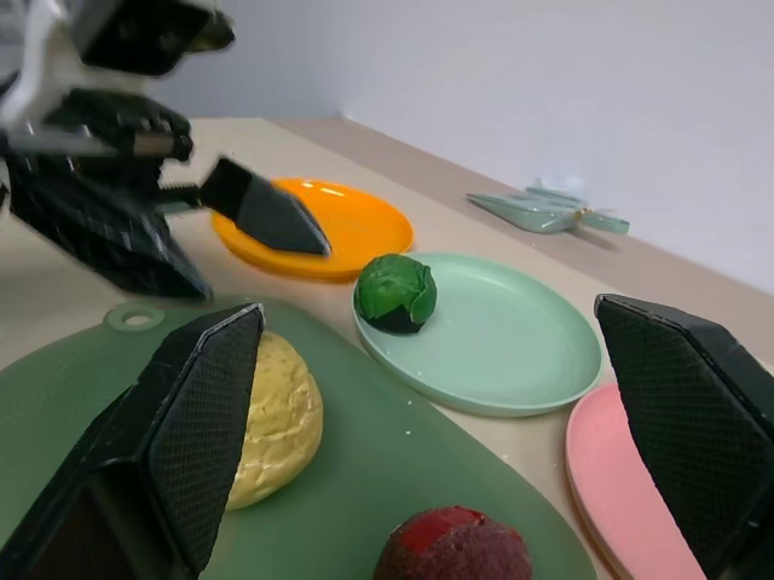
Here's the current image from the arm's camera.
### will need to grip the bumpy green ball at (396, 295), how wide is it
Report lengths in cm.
6.1 cm

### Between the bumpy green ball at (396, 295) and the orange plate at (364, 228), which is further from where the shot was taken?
the orange plate

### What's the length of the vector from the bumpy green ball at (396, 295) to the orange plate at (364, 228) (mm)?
186 mm

